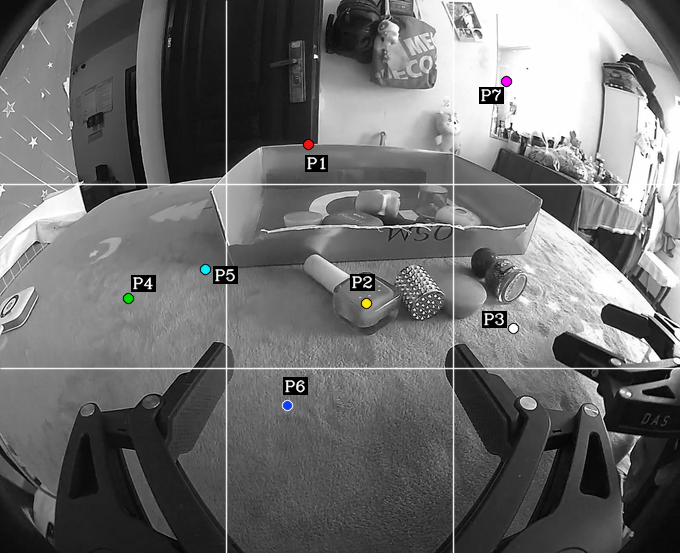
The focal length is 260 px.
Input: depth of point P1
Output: Around 0.36 metres
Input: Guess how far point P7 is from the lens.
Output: Around 1.02 metres
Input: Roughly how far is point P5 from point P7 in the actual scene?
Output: Around 1.82 metres
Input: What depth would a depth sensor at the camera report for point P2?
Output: Around 0.15 metres
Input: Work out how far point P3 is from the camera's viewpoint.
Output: Around 0.16 metres
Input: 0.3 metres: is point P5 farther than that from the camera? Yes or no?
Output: No
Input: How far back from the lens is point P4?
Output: Around 0.17 metres
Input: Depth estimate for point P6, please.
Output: Around 0.12 metres
